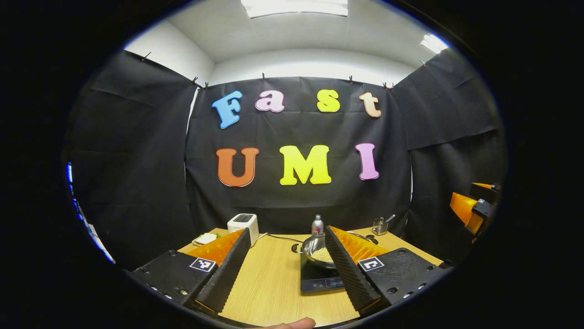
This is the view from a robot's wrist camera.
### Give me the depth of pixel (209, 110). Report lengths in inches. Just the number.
39.9

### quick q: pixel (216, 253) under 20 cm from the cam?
Yes.

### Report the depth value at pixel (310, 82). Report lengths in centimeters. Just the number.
110.5

